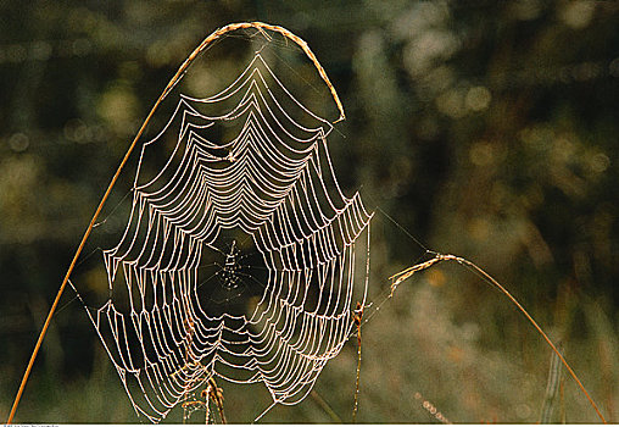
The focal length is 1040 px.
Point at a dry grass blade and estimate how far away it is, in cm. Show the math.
Location: (507, 294)
Opposite edges: (429, 260), (604, 419)
Apparent size = √((604 - 429)² + (419 - 260)²) = 236 px
Actual size ≈ 15.0 cm
Depth = focal length × actual size / apparent size = 1040 × 15.0 / 236 = 66.1 cm
